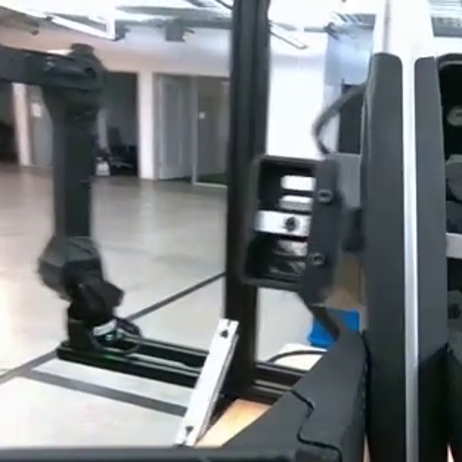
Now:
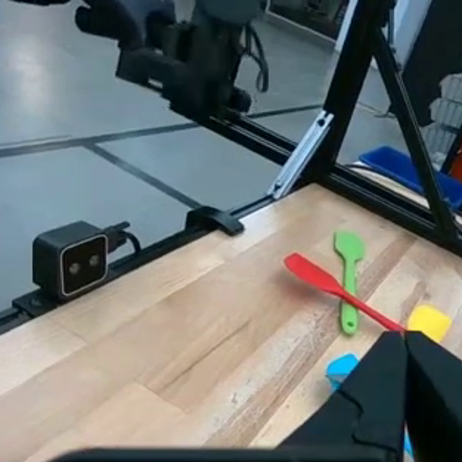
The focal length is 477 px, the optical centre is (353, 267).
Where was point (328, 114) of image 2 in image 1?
[231, 322]
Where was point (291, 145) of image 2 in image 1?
[201, 359]
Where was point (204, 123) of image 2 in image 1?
[99, 363]
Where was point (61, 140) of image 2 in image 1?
out of view
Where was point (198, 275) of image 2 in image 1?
out of view
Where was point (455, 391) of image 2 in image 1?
on the gripper
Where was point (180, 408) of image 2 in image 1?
out of view
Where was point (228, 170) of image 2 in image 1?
hidden
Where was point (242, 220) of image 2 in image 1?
out of view
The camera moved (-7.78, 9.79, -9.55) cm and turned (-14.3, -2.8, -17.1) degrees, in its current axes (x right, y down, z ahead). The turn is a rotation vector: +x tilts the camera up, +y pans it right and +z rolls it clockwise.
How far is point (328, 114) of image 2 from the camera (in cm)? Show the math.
Same point in image 1: (231, 322)
Lens distortion: small
Without the rotation = (231, 322) rotated by (14.3, 2.8, 17.1) degrees = (261, 169)
Parallax in x = 261 - 328 = -67 px
Pixels from centre = 261 - 353 = -92 px
Depth = (focal length * move right - pixels from centre * move ahead) / parallax = (477 * (-7.78) - (-92) * (-9.55)) / (-67) = (-3711.06 - 878.6) / (-67) = -4589.66 / (-67) = 68.5 cm
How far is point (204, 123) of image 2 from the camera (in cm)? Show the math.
Same point in image 1: (99, 363)
Lens distortion: small
Without the rotation = (99, 363) rotated by (14.3, 2.8, 17.1) degrees = (129, 170)
Parallax in x = 129 - 204 = -75 px
Pixels from centre = 129 - 353 = -224 px
Depth = (focal length * move right - pixels from centre * move ahead) / parallax = (477 * (-7.78) - (-224) * (-9.55)) / (-75) = (-3711.06 - 2139.2) / (-75) = -5850.26 / (-75) = 78.0 cm
